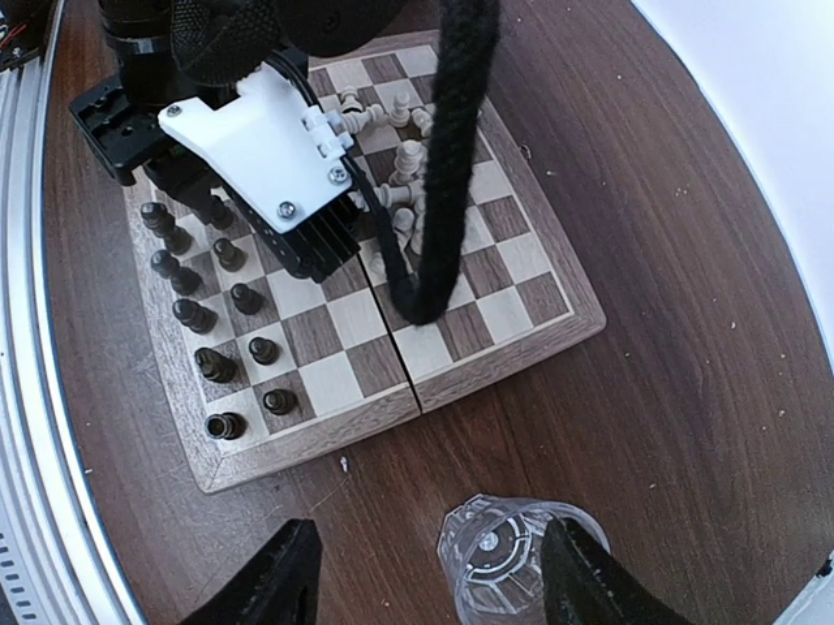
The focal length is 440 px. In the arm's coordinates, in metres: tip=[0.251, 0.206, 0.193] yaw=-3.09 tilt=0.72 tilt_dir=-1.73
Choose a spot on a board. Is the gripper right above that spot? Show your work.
Board: at (366, 371)
Where the gripper would land: (376, 476)
Offset right in the image ≈ -0.008 m
Offset up in the image ≈ 0.063 m
Image right, in the arm's axes = (cos(yaw), sin(yaw)) = (cos(-3.09), sin(-3.09)) = (-0.999, -0.052)
Image up, in the arm's axes = (-sin(yaw), cos(yaw)) = (0.052, -0.999)
Move = offset right × image right + offset up × image up = -0.008 × (-0.999, -0.052) + 0.063 × (0.052, -0.999) = (0.011, -0.063) m
New position = tip + move = (0.251, 0.206) + (0.011, -0.063) = (0.262, 0.143) m
Distance to move = √(0.011² + (-0.063)²) = 0.064 m
Lined up (within 0.02 m)? 0.064 ≥ 0.02, so no
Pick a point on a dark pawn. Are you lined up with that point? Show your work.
Dark pawn: at (218, 370)
Where the gripper would land: (376, 476)
Offset right in the image ≈ -0.088 m
Offset up in the image ≈ 0.058 m
Image right, in the arm's axes = (cos(yaw), sin(yaw)) = (cos(-3.09), sin(-3.09)) = (-0.999, -0.052)
Image up, in the arm's axes = (-sin(yaw), cos(yaw)) = (0.052, -0.999)
Move = offset right × image right + offset up × image up = -0.088 × (-0.999, -0.052) + 0.058 × (0.052, -0.999) = (0.091, -0.053) m
New position = tip + move = (0.251, 0.206) + (0.091, -0.053) = (0.342, 0.153) m
Distance to move = √(0.091² + (-0.053)²) = 0.105 m
Lined up (within 0.02 m)? 0.105 ≥ 0.02, so no
